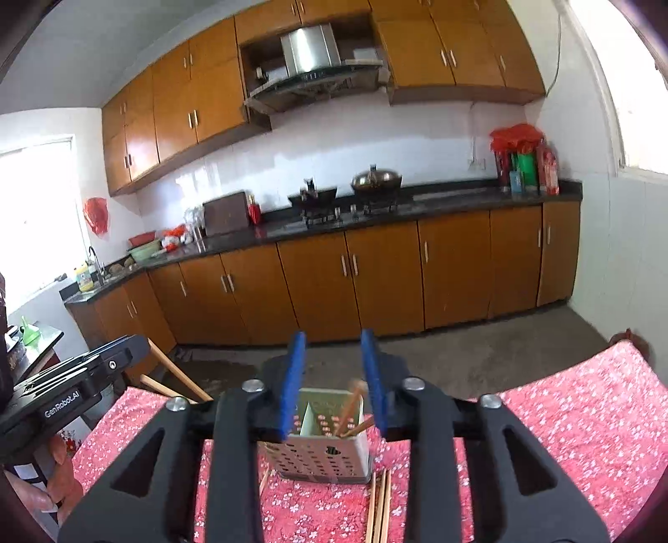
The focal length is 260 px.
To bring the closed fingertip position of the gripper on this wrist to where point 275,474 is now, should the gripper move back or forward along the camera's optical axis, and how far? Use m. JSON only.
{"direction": "forward", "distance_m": 0.155}

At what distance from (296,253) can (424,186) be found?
1.04 m

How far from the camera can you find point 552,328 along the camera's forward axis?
1.16 metres

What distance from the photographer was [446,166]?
5.360ft

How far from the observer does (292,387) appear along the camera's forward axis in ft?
0.28

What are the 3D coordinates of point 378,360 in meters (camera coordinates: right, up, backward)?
(0.017, -0.034, -0.094)

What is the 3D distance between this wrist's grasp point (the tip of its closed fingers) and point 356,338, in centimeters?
149.9

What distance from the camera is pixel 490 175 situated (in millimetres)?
1594

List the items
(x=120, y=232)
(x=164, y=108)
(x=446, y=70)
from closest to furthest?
(x=446, y=70)
(x=164, y=108)
(x=120, y=232)

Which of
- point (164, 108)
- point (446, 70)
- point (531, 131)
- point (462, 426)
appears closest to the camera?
point (462, 426)

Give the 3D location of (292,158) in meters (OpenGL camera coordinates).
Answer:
(-0.306, 0.841, -1.770)

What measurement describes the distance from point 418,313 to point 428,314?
0.07 m

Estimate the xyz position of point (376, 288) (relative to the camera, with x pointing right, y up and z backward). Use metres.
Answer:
(0.237, -0.094, -1.420)

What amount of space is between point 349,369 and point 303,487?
1162 mm

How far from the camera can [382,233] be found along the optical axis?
1.31 m

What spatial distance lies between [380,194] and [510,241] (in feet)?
2.70

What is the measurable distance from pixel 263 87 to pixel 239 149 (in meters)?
0.70

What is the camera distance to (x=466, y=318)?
4.661ft

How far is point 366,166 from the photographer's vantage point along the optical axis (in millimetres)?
1725

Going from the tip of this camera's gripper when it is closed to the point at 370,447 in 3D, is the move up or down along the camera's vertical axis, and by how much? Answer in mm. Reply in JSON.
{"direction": "down", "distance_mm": 224}

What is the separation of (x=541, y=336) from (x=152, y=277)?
2721mm

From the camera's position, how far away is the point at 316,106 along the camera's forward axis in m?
1.61

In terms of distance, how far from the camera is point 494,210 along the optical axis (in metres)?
1.17

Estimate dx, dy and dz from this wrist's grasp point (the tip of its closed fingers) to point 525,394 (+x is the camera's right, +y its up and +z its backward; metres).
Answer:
(0.327, -0.173, -0.183)

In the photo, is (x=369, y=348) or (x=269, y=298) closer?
(x=369, y=348)

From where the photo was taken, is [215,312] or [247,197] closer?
[215,312]

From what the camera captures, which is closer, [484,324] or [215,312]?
[484,324]
